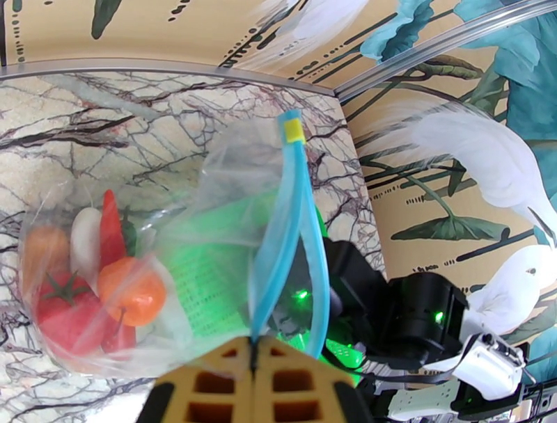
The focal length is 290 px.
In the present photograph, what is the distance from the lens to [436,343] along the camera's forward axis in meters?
0.192

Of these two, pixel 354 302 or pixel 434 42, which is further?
pixel 434 42

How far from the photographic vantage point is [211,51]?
45.4cm

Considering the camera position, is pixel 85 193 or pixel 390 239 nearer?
pixel 85 193

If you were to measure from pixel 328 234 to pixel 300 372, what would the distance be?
0.541 m

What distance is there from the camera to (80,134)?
32.4cm

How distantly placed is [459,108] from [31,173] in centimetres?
86.0

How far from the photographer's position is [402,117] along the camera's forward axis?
0.685 metres

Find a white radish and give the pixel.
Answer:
(85, 240)

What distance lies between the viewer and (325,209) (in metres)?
0.603

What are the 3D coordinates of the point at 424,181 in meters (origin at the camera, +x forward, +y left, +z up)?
(0.678, -0.437, 0.069)

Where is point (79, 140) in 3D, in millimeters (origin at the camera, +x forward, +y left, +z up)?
(322, 238, 89)

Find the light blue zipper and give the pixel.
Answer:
(289, 222)

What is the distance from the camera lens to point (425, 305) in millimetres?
211

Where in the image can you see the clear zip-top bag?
(209, 229)

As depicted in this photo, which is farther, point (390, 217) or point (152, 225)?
point (390, 217)

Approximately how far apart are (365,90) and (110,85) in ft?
2.190

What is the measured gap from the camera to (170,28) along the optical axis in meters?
0.357

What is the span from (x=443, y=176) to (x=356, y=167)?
24.5 centimetres

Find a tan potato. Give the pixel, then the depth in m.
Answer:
(41, 254), 0.245 m

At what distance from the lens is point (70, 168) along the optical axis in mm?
309

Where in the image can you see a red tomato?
[62,312]

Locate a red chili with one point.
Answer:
(111,229)
